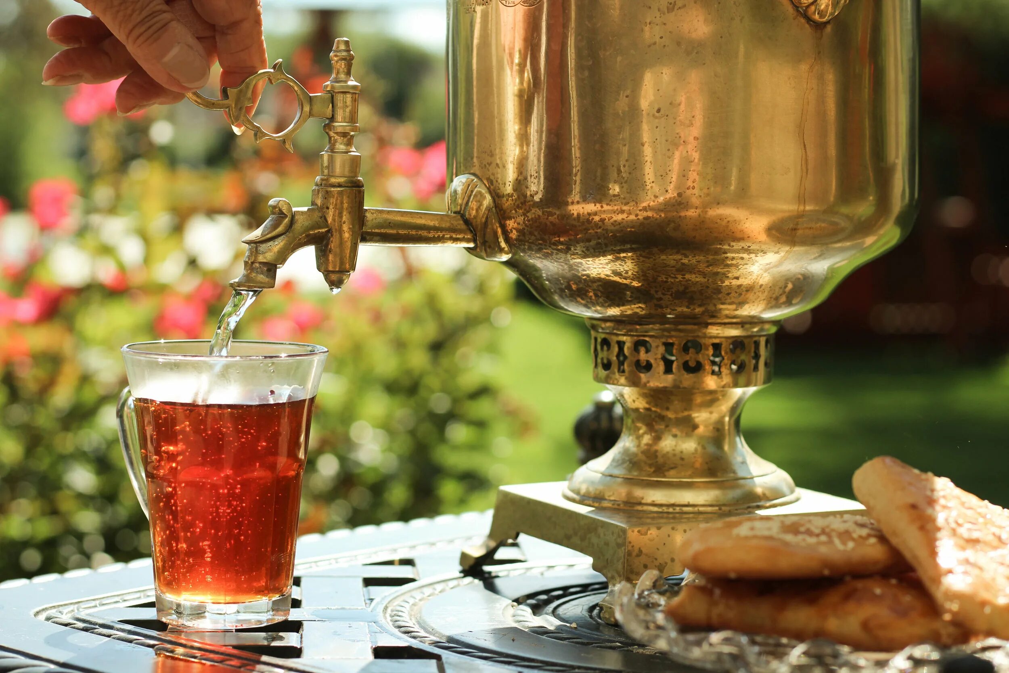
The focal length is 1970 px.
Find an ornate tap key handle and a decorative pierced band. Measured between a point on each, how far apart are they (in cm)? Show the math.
Ornate tap key handle: pixel (247, 96), depth ≈ 100.2 cm
Decorative pierced band: pixel (681, 359), depth ≈ 104.1 cm
Gap in the image plane ≈ 26.2 cm
Depth gap = 104.1 − 100.2 = 3.9 cm
Total distance = √(gap in the image plane² + depth gap²) = √(26.2² + 3.9²) = 26.5 cm
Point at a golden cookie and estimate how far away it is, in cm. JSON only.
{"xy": [820, 611], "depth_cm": 82.9}
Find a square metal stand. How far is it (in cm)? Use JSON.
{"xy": [612, 530], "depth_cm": 99.5}
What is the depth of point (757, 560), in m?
0.830
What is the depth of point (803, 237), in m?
1.001
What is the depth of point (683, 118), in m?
0.977
